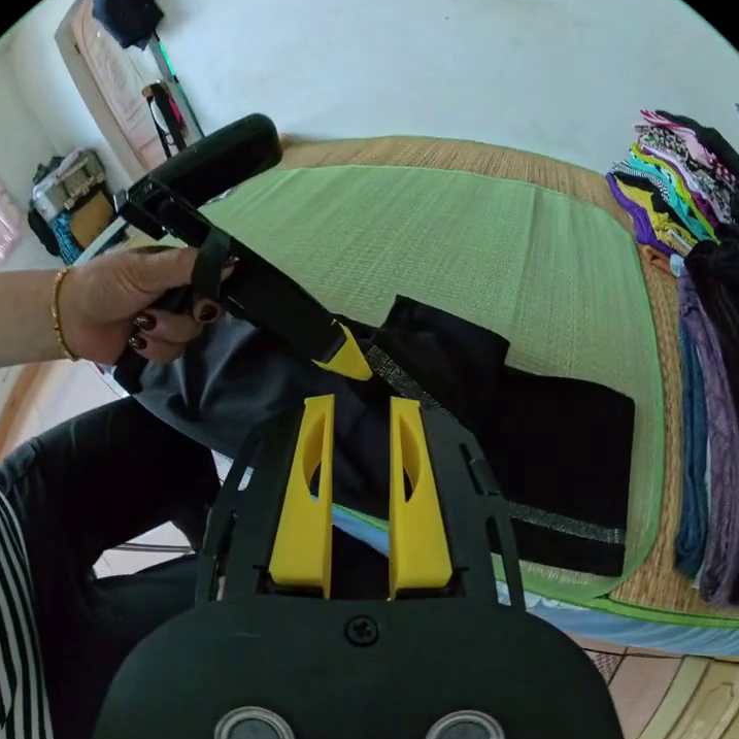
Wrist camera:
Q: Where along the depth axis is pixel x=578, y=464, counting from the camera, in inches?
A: 12.2 inches from the camera.
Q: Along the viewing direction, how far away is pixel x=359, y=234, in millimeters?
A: Somewhere near 655 millimeters.
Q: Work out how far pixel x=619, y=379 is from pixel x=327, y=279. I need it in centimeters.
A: Roughly 56.6 centimeters in a straight line.
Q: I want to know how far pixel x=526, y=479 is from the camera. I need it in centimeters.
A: Around 31.7 centimeters.
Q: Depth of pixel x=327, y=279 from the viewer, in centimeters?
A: Maybe 57.9 centimeters.
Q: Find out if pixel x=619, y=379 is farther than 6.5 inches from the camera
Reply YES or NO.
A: YES
